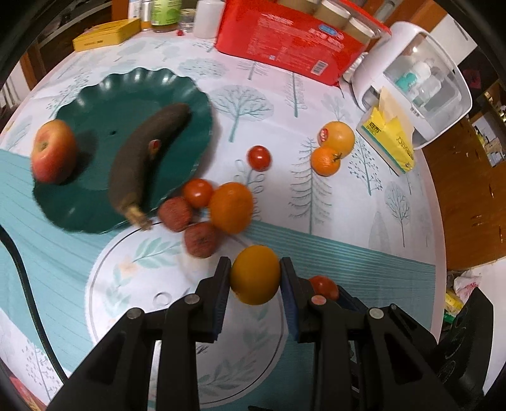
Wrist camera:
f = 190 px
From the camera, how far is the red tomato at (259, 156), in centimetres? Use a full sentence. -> The range from the camera to the red tomato at (259, 156) is 20.0 centimetres.
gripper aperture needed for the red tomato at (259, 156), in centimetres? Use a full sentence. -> The estimated width of the red tomato at (259, 156) is 2.5 centimetres.
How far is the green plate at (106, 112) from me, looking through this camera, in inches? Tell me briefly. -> The green plate at (106, 112) sits 7.1 inches from the camera.
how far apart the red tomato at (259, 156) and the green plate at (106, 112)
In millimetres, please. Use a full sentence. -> As the crow flies, the red tomato at (259, 156) to the green plate at (106, 112) is 219 millimetres.
